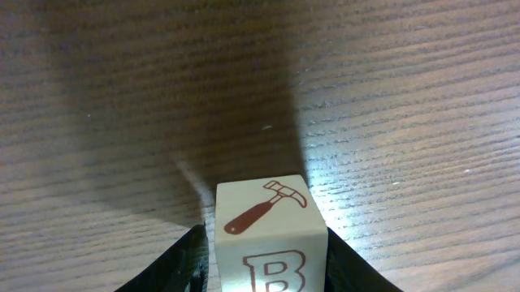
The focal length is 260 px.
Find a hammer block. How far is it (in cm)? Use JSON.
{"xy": [271, 234], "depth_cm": 7.3}
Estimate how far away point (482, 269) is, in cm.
13.5
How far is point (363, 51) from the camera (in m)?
0.081
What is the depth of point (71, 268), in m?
0.101
